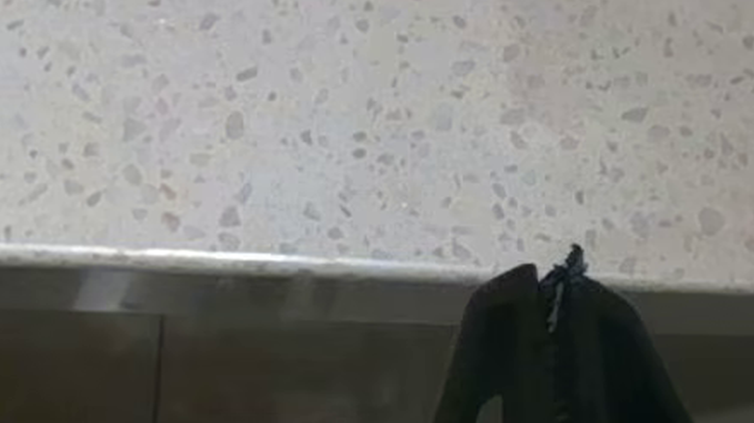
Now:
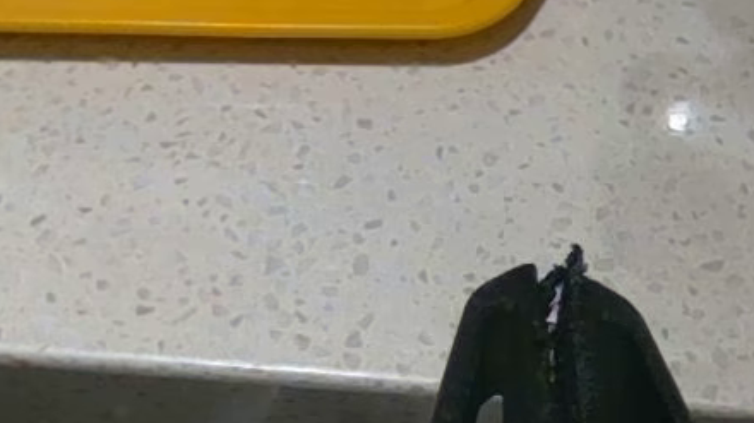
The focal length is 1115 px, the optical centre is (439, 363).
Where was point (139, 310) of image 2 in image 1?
out of view
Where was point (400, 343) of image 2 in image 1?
[283, 219]
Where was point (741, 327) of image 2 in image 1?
[664, 188]
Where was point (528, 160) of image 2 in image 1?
out of view
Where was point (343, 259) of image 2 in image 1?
[214, 118]
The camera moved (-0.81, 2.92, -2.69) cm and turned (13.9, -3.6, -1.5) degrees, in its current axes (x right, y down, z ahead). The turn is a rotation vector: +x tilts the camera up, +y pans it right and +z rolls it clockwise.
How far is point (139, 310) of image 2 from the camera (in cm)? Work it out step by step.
Match in image 1: out of view, so can't triangulate
Depth ≈ 24.9 cm
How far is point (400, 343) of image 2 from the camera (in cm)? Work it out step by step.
Match in image 1: (283, 219)
Lens distortion: small
Without the rotation = (283, 219) rotated by (-13.9, 3.6, 1.5) degrees = (355, 488)
Parallax in y = 488 − 343 = 145 px
Pixels from centre = 488 − 363 = 125 px
Depth = (focal length × move down − pixels from centre × move ahead) ÷ parallax = (1115 × 2.92 − 125 × (-2.69)) ÷ 145 = (3255.8 − (-336.25)) ÷ 145 = 3592.05 ÷ 145 = 24.8 cm
